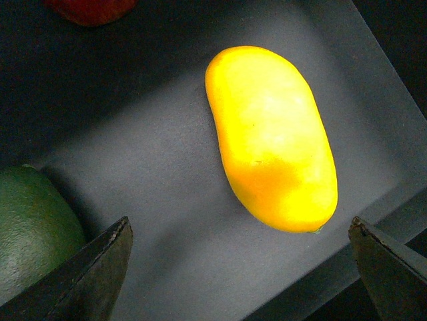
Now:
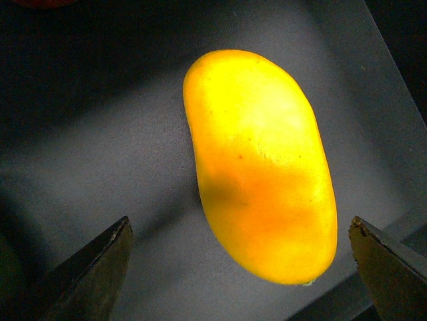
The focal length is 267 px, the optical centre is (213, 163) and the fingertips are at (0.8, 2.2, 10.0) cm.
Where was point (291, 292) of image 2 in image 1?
[303, 251]
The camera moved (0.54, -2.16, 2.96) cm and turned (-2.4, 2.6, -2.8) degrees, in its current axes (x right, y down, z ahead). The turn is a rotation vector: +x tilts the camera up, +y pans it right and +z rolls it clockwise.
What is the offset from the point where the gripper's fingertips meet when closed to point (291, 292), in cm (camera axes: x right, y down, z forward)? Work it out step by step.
Match in image 1: (303, 251)
Lens distortion: small
Without the rotation = (303, 251) rotated by (2.4, -2.6, 2.8) degrees = (285, 242)
Shift in y = 242 - 292 = -50 px
Pixels from centre = 242 - 163 = 79 px
Depth = (focal length × move down - pixels from centre × move ahead) / shift = (267 × (-2.16) - 79 × 2.96) / (-50) = (-576.72 - 233.84) / (-50) = -810.56 / (-50) = 16.2 cm
Right of the camera = (x - centre x) × depth / focal length = (291 - 213) × 16.2 / 267 = 4.7 cm
Down from the camera = (y - centre y) × depth / focal length = (292 - 163) × 16.2 / 267 = 7.8 cm
From the fingertips = (right, down, depth) - fingertips = (4.7, 7.8, 16.2) - (0.8, 2.2, 10.0) = (3.9, 5.6, 6.2) cm
Between the fingers? no
